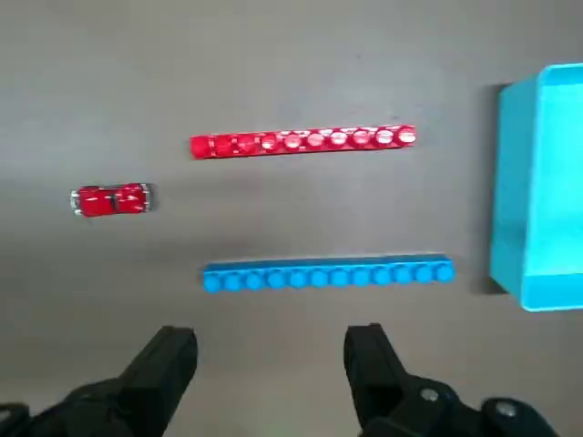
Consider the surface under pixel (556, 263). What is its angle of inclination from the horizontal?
1°
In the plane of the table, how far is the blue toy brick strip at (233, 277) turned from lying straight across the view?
2°
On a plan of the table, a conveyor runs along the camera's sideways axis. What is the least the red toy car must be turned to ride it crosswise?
86°
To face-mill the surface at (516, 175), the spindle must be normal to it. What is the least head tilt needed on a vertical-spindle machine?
85°
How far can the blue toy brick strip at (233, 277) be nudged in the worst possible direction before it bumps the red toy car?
12 cm
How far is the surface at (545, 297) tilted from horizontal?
86°
